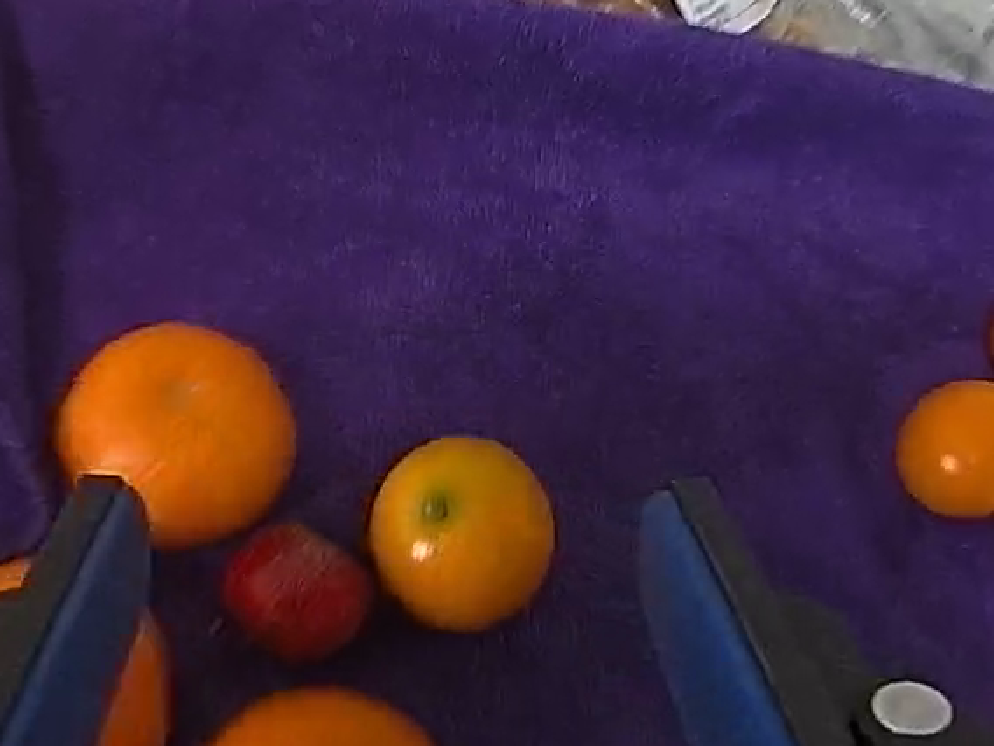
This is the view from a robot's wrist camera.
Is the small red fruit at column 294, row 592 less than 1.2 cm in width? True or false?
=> False.
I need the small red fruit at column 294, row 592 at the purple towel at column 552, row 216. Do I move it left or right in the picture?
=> Right.
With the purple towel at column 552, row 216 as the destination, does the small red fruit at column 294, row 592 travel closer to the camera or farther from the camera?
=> Farther.
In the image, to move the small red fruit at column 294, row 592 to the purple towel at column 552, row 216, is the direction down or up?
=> Up.
